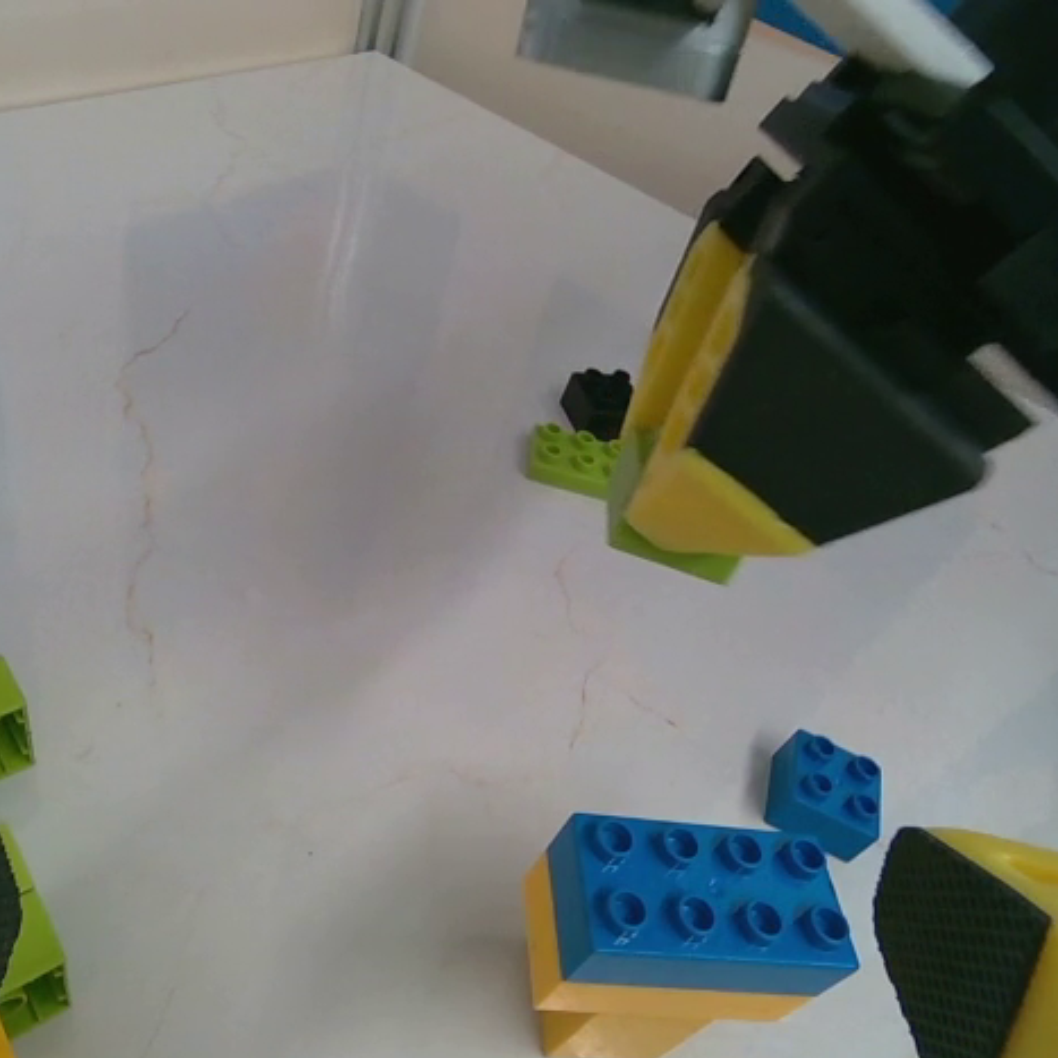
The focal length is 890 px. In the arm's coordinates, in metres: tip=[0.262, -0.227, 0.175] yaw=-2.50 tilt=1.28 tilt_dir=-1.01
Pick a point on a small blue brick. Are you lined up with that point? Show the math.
Small blue brick: pixel (825, 791)
Spot straight below the gripper: below the picture
Error right in the picture ≈ 0.168 m
Error up in the picture ≈ 0.116 m
Picture right, in the arm's axes = (cos(yaw), sin(yaw)) = (cos(-2.50), sin(-2.50)) = (-0.801, -0.598)
Picture up, in the arm's axes = (-sin(yaw), cos(yaw)) = (0.598, -0.801)
Move = error right × picture right + error up × picture up = 0.168 × (-0.801, -0.598) + 0.116 × (0.598, -0.801) = (-0.065, -0.193) m
Goal = tip + move = (0.262, -0.227) + (-0.065, -0.193) = (0.197, -0.420) m
Length of the move = √((-0.065)² + (-0.193)²) = 0.204 m
Lined up (within 0.02 m)? 0.204 ≥ 0.02, so no
